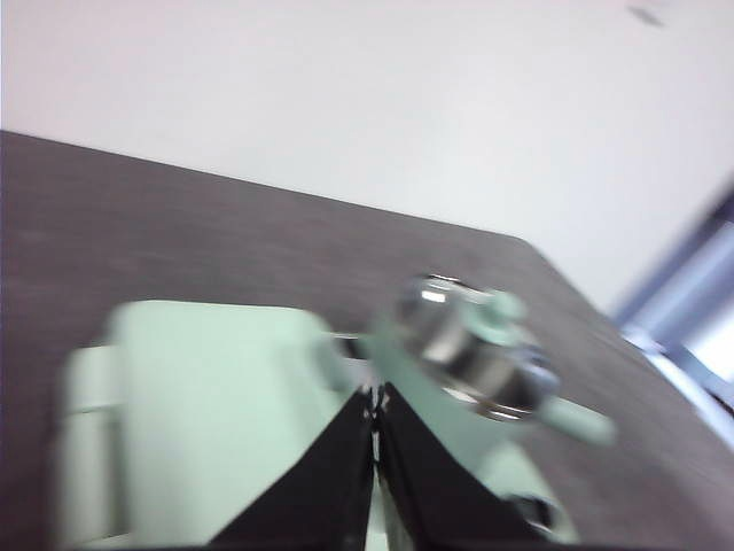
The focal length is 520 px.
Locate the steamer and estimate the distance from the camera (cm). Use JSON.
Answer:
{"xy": [482, 350], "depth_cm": 40.3}

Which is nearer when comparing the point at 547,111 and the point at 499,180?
the point at 547,111

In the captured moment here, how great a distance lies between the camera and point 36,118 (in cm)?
62.2

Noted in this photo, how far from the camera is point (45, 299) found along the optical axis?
0.452 m

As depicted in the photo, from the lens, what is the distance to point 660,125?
3.714 feet

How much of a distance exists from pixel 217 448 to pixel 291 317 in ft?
0.473

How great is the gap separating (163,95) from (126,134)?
0.234ft

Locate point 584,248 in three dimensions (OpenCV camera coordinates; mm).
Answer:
(536, -71, 1342)

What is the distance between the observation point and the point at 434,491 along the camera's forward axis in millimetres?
77

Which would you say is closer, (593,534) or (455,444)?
(455,444)

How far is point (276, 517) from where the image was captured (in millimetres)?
73

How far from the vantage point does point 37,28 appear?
0.564 metres

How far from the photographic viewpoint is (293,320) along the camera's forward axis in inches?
17.01

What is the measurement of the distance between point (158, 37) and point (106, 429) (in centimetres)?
49.8

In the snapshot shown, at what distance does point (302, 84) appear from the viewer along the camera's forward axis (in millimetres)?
734

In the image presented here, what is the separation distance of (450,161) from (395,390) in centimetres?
87.9

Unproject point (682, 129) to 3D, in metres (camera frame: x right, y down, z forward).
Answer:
(0.690, -0.330, 1.176)

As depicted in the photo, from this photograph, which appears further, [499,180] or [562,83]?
[499,180]
